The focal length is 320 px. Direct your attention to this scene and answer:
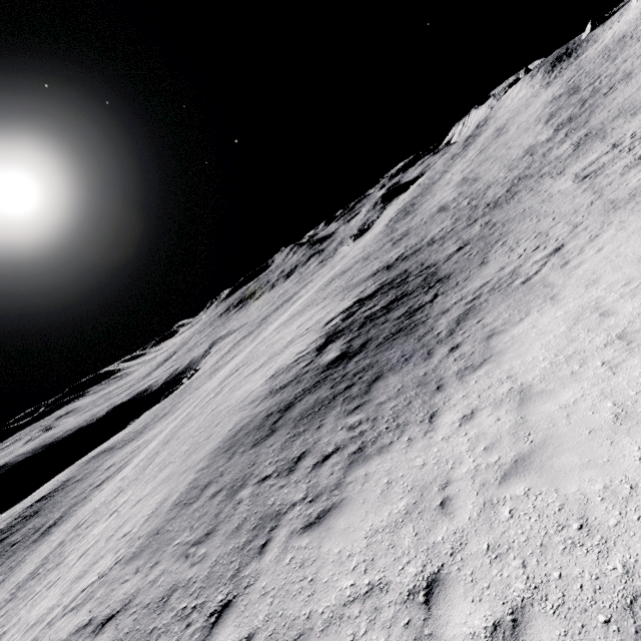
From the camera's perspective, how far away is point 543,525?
3.99 metres

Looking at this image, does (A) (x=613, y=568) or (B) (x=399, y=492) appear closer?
(A) (x=613, y=568)

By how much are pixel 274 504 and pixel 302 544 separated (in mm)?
1986

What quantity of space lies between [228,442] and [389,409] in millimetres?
7812

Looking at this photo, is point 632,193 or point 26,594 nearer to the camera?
point 632,193

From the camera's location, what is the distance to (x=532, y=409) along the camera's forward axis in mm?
6027

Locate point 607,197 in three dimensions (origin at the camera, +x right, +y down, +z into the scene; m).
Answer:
(13.31, -5.69, 14.87)

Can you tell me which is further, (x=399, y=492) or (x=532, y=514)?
(x=399, y=492)

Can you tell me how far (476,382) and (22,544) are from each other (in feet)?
181

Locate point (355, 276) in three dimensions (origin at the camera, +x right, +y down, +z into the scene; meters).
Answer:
(4.13, -5.21, 38.34)

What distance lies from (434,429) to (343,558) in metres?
3.39

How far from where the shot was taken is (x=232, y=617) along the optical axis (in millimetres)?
5641

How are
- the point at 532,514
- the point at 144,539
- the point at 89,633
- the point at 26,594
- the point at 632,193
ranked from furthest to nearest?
1. the point at 26,594
2. the point at 632,193
3. the point at 144,539
4. the point at 89,633
5. the point at 532,514

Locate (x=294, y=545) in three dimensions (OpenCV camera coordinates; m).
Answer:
(-0.52, 4.54, 6.46)

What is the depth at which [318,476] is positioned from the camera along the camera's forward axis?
27.1 feet

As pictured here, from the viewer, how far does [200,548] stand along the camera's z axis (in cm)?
816

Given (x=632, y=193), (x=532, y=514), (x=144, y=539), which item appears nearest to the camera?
(x=532, y=514)

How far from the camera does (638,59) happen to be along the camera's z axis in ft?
120

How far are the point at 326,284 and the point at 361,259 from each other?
6774mm

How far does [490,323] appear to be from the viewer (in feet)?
36.2

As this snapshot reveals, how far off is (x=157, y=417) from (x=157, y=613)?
59563mm

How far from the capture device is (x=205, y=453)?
14.3 m

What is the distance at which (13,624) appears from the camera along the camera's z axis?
15.5 metres
